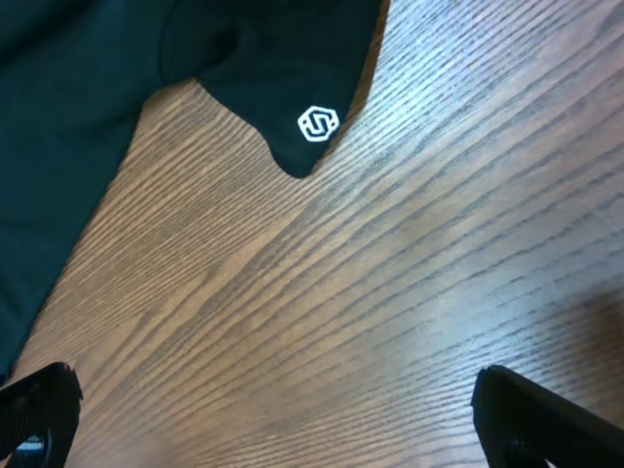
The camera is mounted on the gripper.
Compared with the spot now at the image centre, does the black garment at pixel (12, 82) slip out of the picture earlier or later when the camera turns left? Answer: later
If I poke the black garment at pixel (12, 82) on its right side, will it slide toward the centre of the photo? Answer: no
